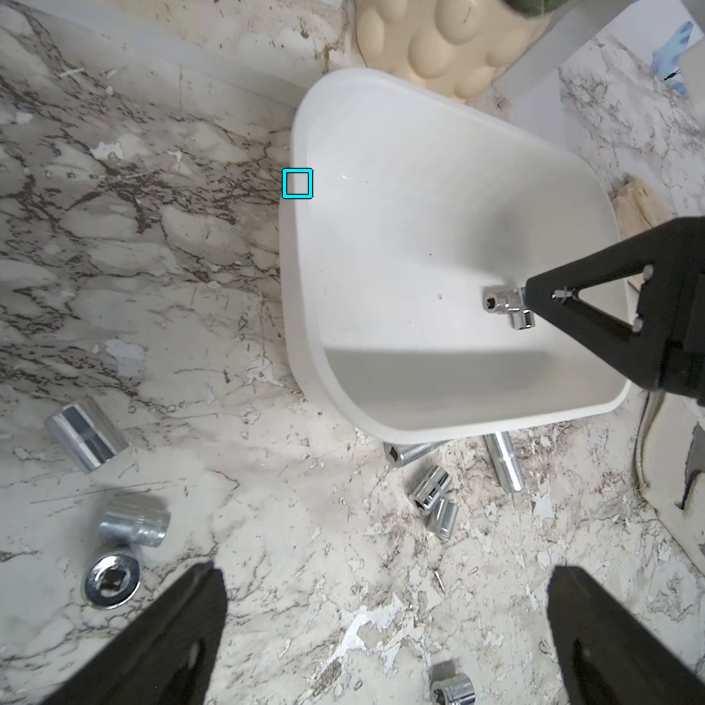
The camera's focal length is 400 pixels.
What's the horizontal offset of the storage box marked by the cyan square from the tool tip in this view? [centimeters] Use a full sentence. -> Measured left/right from the fingertips, the storage box marked by the cyan square sits 3.5 cm to the left.
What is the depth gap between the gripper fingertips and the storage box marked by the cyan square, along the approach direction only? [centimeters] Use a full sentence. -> Along where the gripper points, the separation between its tips and the storage box marked by the cyan square is 10.9 cm.
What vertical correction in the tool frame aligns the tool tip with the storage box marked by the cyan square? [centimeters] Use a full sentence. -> From the hand camera's perspective, the storage box marked by the cyan square is offset from the gripper centerline by 7.6 cm up.
